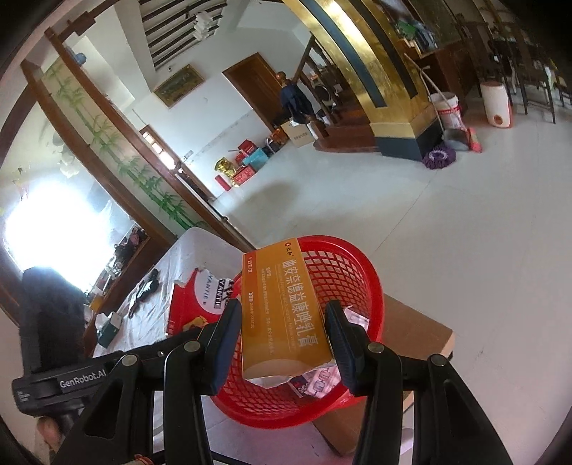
distance camera to the surface at (240,99)	379.3 cm.
depth reading for the surface at (275,66)	371.4 cm.
depth of the surface at (466,276)	72.9 cm.
nearer item, the surface at (444,279) vs the surface at (351,265)	The surface at (351,265).
the surface at (352,181) camera range	180.7 cm.
